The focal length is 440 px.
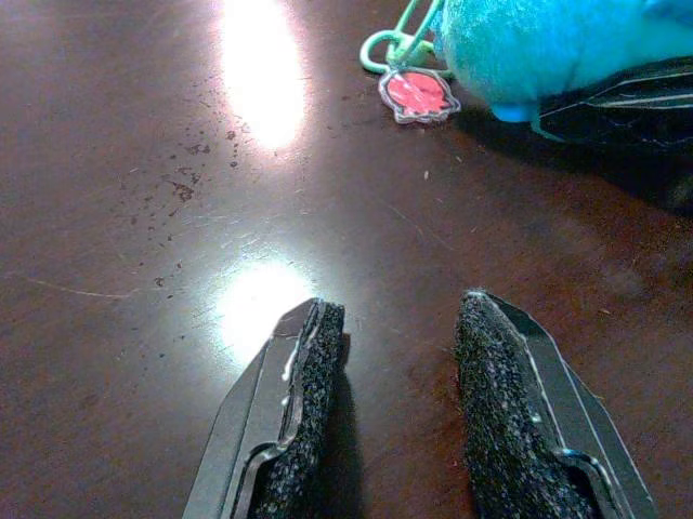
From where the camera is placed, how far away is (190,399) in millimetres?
107

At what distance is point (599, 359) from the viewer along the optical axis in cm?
11.8

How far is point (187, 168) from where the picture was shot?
15.2 cm

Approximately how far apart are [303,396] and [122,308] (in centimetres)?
7.0

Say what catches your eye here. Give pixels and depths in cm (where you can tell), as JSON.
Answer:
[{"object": "green ring", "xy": [390, 49]}, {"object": "pink tag", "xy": [419, 93], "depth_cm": 18.0}]

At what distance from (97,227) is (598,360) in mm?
150

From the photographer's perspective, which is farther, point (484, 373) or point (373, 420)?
point (373, 420)

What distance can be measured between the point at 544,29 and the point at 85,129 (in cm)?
15.9

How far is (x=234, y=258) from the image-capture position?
0.131m

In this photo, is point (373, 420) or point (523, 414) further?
point (373, 420)

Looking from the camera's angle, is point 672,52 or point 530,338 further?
point 672,52

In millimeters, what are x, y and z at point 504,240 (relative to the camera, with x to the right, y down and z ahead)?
(49, -6, 140)

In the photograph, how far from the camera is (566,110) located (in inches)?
5.81

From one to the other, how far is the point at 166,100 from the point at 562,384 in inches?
6.66

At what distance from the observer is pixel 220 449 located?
0.066m

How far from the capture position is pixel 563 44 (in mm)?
132

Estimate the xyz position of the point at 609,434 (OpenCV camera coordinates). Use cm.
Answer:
(3.9, 2.7, 6.6)

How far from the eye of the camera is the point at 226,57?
7.54 inches
